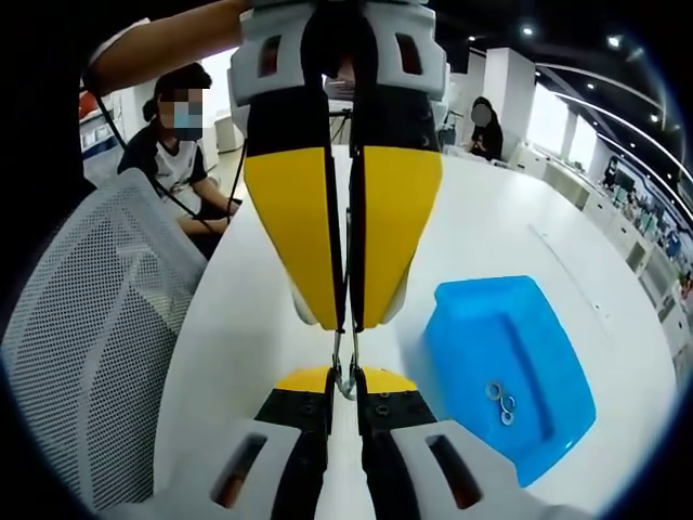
1. I'd like to know the distance between point <191, 158> and point <536, 261>. Report lengths in cm. Tell me briefly.
Around 105.0 centimeters.
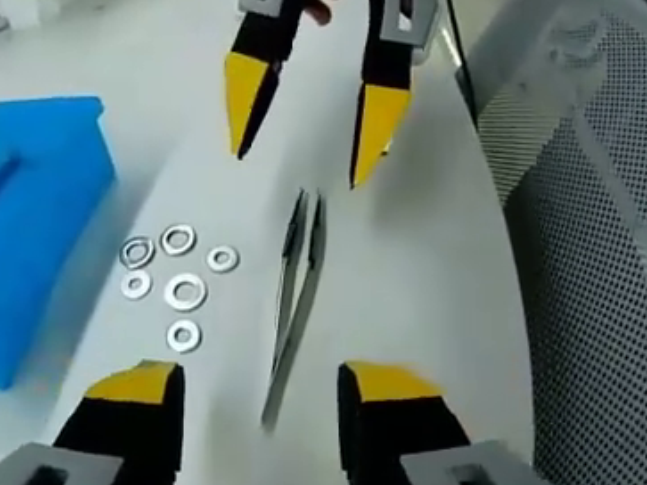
2. I'd like to know the distance between point <508, 419> and point <227, 40>. Report lengths in cm. Tell me briefly.
Around 37.8 centimeters.
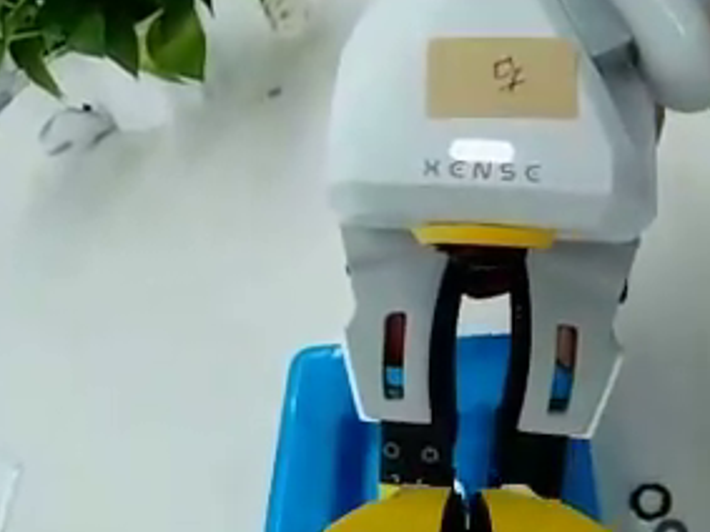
3. I'd like to know the distance between point <26, 56> and point <590, 31>. Report lengths in cm. Tell me briefly.
Around 53.2 centimeters.
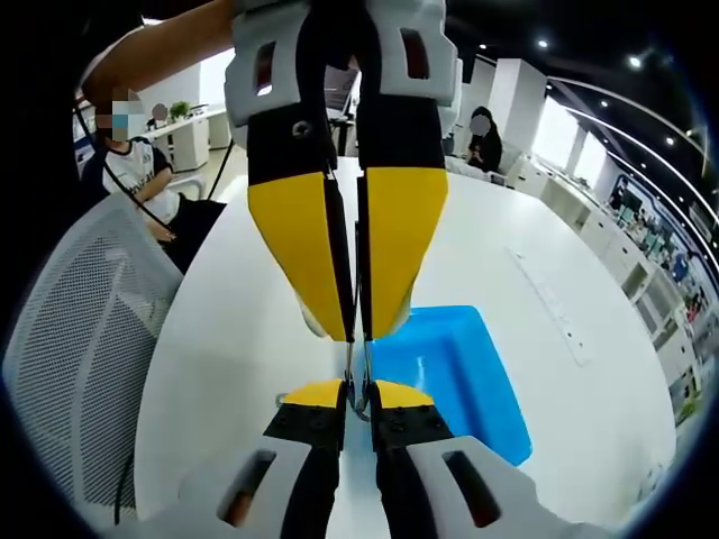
4. I'd like to know the distance between point <322, 334> and point <470, 434>. Report lengths in cm. Tell me briefly.
Around 20.6 centimeters.
